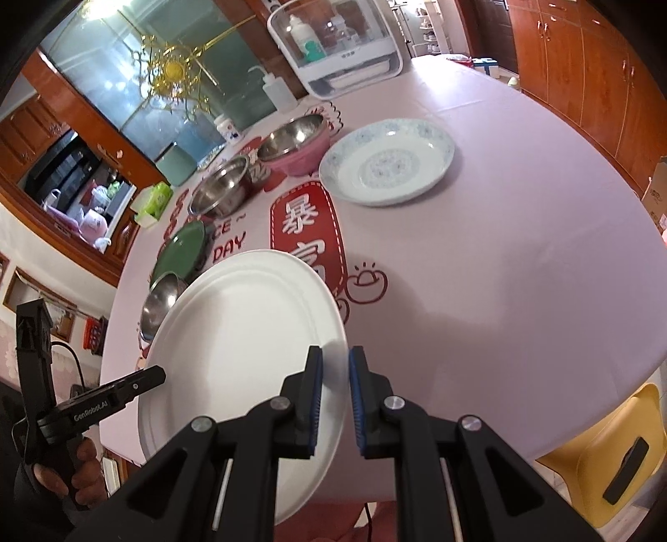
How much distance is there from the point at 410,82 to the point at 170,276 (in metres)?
0.615

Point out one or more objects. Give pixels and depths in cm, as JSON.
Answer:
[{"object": "pink tablecloth", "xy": [521, 271], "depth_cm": 18.5}, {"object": "patterned plate", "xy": [388, 167], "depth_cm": 29.8}]

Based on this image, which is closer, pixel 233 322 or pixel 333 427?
pixel 333 427

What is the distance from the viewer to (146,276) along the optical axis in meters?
0.493

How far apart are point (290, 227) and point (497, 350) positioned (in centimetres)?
28.1

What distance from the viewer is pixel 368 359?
0.700ft

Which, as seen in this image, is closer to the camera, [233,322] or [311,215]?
[233,322]

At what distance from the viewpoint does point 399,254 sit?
0.247 m

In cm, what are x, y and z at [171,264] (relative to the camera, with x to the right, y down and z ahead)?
(-32.3, -4.4, 42.8)

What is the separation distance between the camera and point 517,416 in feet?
0.458

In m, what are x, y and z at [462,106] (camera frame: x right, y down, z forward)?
(0.218, -0.309, 0.315)

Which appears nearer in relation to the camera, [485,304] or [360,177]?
[485,304]

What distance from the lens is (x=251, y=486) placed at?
4.4 centimetres

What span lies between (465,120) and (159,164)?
819 millimetres

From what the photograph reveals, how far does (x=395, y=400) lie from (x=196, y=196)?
0.510 metres

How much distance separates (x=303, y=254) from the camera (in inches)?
11.77

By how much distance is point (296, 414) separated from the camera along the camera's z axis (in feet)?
0.251

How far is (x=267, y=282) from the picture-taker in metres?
0.181
